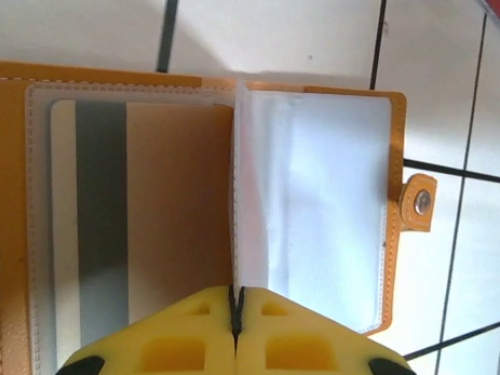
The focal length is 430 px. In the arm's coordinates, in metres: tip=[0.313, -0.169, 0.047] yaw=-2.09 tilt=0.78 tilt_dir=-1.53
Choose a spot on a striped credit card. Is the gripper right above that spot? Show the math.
Striped credit card: pixel (103, 217)
Going straight down, the gripper lands at: (169, 275)
Offset right in the picture ≈ -0.018 m
Offset up in the picture ≈ 0.018 m
Picture right, in the arm's axes = (cos(yaw), sin(yaw)) = (cos(-2.09), sin(-2.09)) = (-0.496, -0.868)
Picture up, in the arm's axes = (-sin(yaw), cos(yaw)) = (0.868, -0.496)
Move = offset right × picture right + offset up × picture up = -0.018 × (-0.496, -0.868) + 0.018 × (0.868, -0.496) = (0.025, 0.007) m
Goal = tip + move = (0.313, -0.169) + (0.025, 0.007) = (0.338, -0.162) m
Distance to move = √(0.025² + 0.007²) = 0.026 m
Lined up (within 0.02 m)? 0.026 ≥ 0.02, so no
